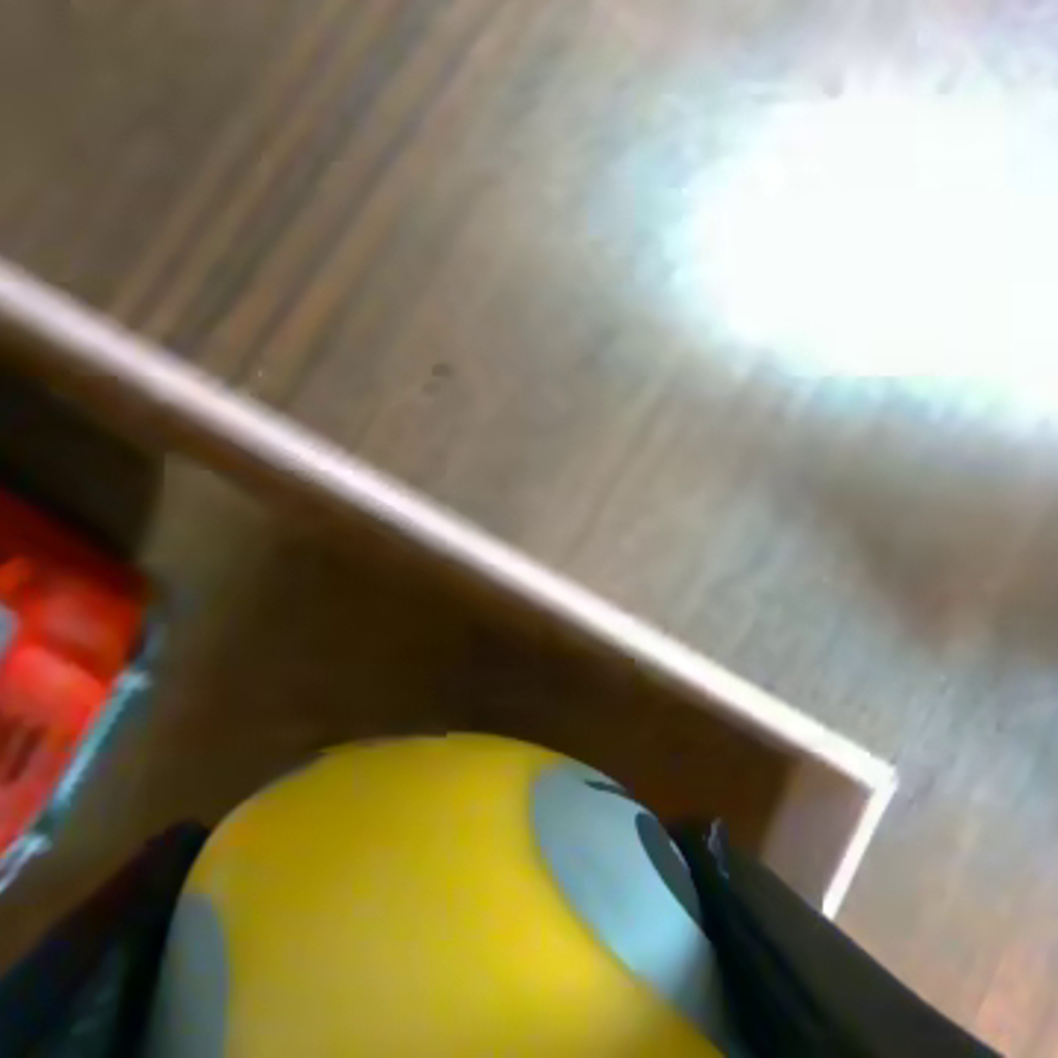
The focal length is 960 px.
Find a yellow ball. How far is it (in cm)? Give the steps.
Location: (433, 880)
Edge pixels: (183, 894), (695, 894)
Span in pixels = 695 - 183 = 512 px
Physical span ≈ 4.2 cm
Distance = focal length * physical span / span in pixels = 960 * 4.2 / 512 = 7.9 cm
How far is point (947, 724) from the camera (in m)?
0.23
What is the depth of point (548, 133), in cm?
19.6
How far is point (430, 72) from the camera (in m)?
0.19
